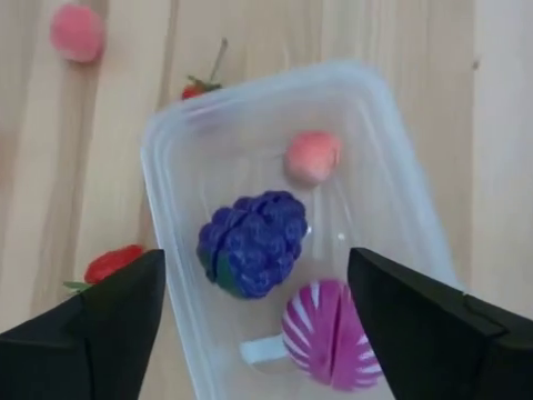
[request] If the tupperware is tapped gently on its right side as the camera sees it, so it shifts a bit, are the pink ball and the tupperware closer together or further apart afterwards? Return JSON.
[reply] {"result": "closer together"}
[request] In this frame rotated by 180 degrees, is the pink ball to the right or left of the small peach-pink fruit at <311, 157>? Return JSON.
[reply] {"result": "right"}
[request] In top-left-origin pixel coordinates, is the y of the tupperware minus the y of the pink striped fruit at <331, 335> positive or negative? Return JSON.
[reply] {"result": "negative"}
[request] Ranked by vertical place in the image, with rank 1 nearest the top edge, which of the pink ball or the tupperware has the higher-numbered rank? Return JSON.
[reply] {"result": "the tupperware"}
